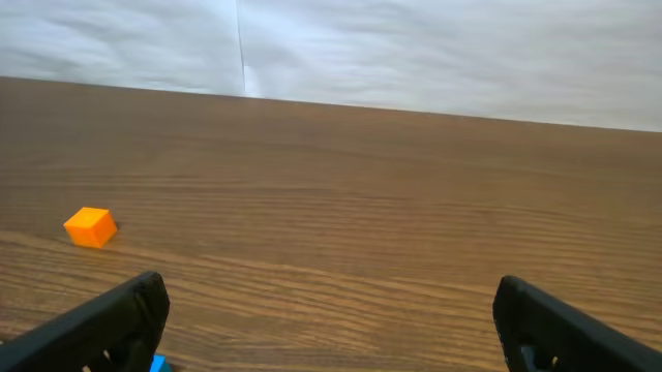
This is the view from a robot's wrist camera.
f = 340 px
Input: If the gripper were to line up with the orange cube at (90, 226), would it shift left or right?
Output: Left, no doubt.
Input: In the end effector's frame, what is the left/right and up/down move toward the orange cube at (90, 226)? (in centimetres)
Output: It's 22.1 centimetres left and 10.1 centimetres down.
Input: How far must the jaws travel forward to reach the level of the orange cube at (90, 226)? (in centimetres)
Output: I'd say 17.6 centimetres.
